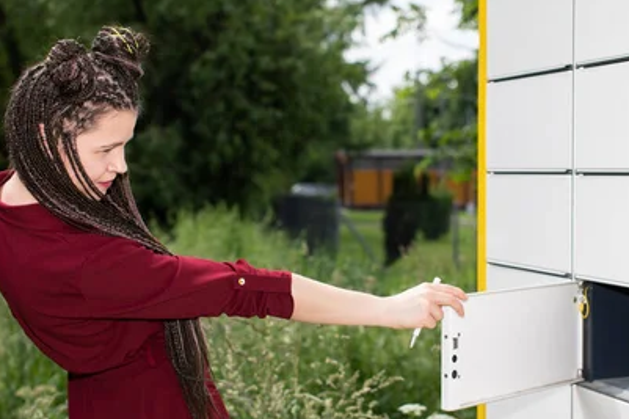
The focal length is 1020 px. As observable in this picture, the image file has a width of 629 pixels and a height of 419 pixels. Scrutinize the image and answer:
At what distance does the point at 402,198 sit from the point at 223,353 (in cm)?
1633

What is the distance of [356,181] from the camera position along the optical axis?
41337 mm

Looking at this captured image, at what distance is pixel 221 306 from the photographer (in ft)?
7.23

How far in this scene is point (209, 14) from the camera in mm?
14889

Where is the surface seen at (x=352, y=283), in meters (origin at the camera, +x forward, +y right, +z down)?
(7.12, 0.26, 0.52)

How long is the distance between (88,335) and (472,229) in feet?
37.1

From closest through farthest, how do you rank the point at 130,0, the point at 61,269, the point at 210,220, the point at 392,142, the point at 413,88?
the point at 61,269 → the point at 413,88 → the point at 210,220 → the point at 130,0 → the point at 392,142

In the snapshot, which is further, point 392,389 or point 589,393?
point 392,389

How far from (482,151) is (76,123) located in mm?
1677

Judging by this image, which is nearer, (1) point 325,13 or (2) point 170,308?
(2) point 170,308

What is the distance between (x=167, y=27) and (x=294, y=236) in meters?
3.70

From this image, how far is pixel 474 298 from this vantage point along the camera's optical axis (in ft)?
8.62

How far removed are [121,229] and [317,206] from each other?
14339 mm

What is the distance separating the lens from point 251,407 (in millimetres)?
3957

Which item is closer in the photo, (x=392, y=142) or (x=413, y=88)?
(x=413, y=88)

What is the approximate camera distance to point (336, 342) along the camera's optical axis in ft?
17.0

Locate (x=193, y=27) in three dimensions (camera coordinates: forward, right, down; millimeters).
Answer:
(14766, -1726, -2608)

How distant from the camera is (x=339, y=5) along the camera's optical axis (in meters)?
18.5

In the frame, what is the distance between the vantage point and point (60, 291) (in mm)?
2179

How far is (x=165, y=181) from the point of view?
14016 mm

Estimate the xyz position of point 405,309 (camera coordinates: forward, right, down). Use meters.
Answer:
(2.48, 0.22, 0.25)

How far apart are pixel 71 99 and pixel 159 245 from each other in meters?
0.40

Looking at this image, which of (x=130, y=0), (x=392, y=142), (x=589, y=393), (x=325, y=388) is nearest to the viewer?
(x=589, y=393)
